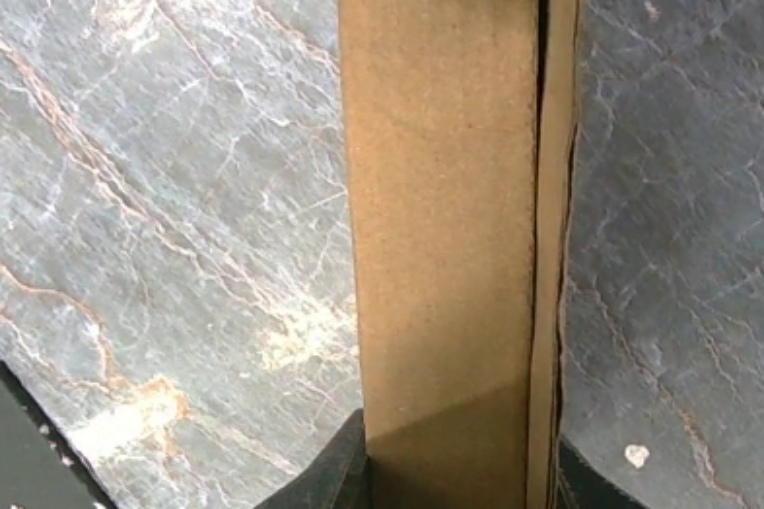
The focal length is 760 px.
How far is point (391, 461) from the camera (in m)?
0.113
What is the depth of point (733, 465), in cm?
20.6
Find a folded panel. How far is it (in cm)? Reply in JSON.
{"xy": [446, 216], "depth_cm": 9.7}
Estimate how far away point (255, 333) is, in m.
0.205
